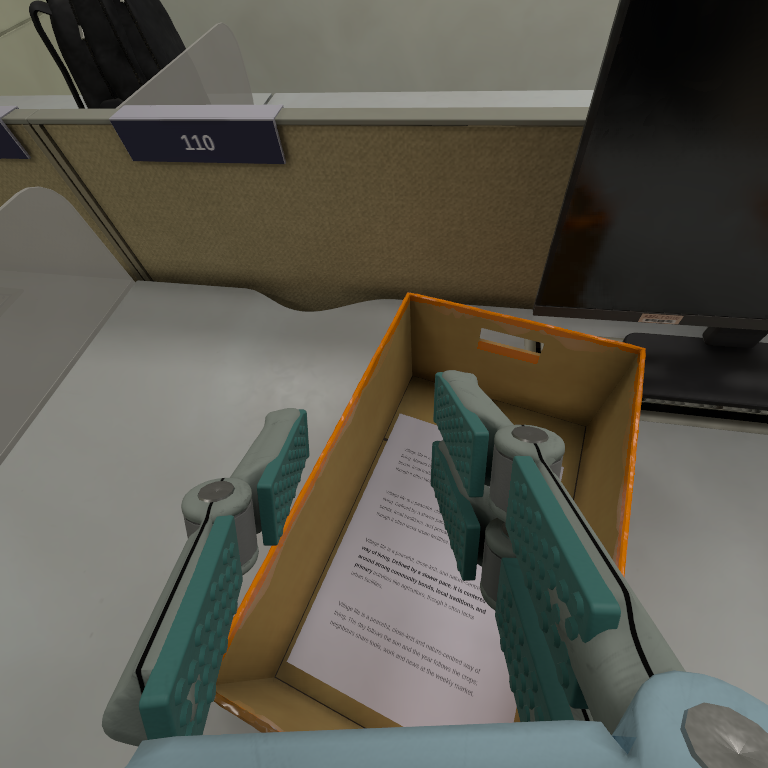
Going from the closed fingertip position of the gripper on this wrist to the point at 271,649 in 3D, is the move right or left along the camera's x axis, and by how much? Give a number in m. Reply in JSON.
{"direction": "left", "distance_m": 0.096}

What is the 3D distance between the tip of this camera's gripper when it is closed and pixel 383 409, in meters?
0.355

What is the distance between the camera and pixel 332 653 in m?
0.397

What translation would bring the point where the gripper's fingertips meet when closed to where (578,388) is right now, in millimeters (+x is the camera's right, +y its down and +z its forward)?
(225, -18, 333)

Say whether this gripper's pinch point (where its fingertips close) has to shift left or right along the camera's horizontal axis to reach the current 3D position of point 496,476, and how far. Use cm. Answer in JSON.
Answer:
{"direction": "right", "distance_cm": 2.9}

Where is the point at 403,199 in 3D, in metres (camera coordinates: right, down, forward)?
(0.026, -0.245, 0.540)

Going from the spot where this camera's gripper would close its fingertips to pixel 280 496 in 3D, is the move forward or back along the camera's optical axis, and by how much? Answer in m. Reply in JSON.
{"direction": "back", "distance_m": 0.023}

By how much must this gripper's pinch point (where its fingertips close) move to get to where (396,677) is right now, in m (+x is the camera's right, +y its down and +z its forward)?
(0.016, 0.253, 0.254)

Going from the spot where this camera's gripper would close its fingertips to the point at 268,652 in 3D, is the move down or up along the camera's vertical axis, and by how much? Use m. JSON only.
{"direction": "down", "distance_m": 0.213}

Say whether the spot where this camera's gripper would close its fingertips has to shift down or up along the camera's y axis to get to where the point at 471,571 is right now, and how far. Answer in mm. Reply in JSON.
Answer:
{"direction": "down", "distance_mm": 27}

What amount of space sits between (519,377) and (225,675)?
1.317ft

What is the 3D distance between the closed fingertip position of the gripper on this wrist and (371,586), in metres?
0.355

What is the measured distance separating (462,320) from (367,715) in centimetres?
39.2

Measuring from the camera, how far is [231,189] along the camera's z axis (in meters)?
0.574

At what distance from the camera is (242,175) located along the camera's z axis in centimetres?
55.3

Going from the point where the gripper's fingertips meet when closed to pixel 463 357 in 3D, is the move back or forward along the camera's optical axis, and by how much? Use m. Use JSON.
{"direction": "forward", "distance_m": 0.370}

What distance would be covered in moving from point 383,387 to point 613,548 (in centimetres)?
25.9

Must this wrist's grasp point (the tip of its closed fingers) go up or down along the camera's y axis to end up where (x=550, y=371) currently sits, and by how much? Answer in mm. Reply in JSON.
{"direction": "up", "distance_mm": 37}

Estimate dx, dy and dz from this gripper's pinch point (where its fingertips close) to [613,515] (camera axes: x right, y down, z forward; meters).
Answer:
(0.188, 0.083, 0.197)

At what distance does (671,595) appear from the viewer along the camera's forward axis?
406mm
